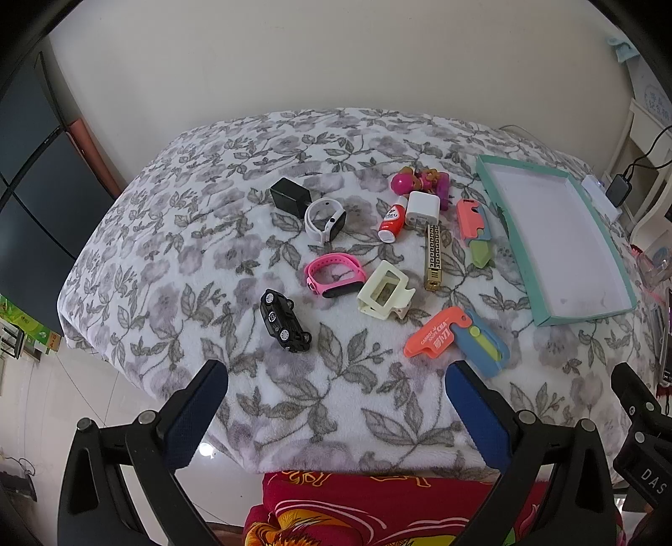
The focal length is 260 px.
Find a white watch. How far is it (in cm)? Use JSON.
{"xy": [334, 224], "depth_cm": 29.5}
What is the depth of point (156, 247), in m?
0.36
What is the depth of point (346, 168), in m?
0.39
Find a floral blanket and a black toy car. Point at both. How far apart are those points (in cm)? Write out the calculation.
Floral blanket: pixel (166, 285), depth ≈ 31.8 cm
Black toy car: pixel (281, 321), depth ≈ 23.7 cm
Gap in the image plane ≈ 19.7 cm
Depth gap = 31.8 − 23.7 = 8.1 cm
Distance = √(gap in the image plane² + depth gap²) = √(19.7² + 8.1²) = 21.3 cm
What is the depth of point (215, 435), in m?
0.21
